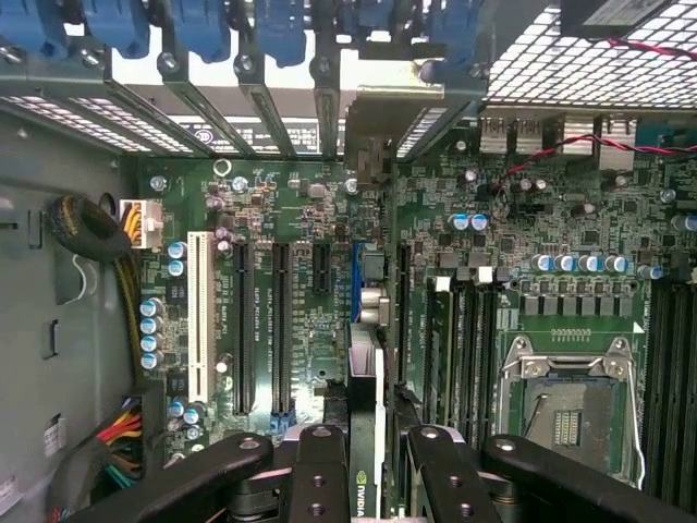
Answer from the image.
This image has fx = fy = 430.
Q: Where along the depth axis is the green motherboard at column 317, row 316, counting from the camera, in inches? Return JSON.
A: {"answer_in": 9}
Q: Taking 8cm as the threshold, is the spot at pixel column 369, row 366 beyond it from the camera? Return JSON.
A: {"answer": true}
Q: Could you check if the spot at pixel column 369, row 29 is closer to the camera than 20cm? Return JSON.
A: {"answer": true}
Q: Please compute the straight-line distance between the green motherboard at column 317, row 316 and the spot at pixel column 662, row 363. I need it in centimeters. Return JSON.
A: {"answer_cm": 19}
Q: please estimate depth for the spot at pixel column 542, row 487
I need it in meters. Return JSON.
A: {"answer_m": 0.09}
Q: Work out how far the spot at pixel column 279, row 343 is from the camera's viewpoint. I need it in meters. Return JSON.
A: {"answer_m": 0.23}
